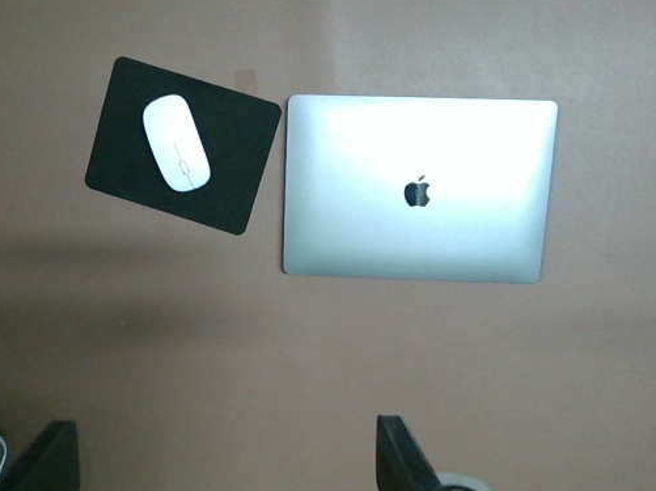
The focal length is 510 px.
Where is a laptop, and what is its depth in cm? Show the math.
Location: (407, 186)
Edges: (286, 184), (549, 192)
Size in pixels = sqrt((549 - 286)**2 + (192 - 184)**2) = 263 px
Actual size ~ 30.2 cm
Depth = focal length * actual size / size in pixels = 510 * 30.2 / 263 = 58.6 cm
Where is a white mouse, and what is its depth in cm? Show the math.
Location: (174, 140)
Edges: (159, 99), (191, 189)
Size in pixels = sqrt((191 - 159)**2 + (189 - 99)**2) = 96 px
Actual size ~ 10.9 cm
Depth = focal length * actual size / size in pixels = 510 * 10.9 / 96 = 57.9 cm
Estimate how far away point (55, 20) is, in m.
0.591
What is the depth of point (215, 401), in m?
0.647
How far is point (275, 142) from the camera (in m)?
0.596
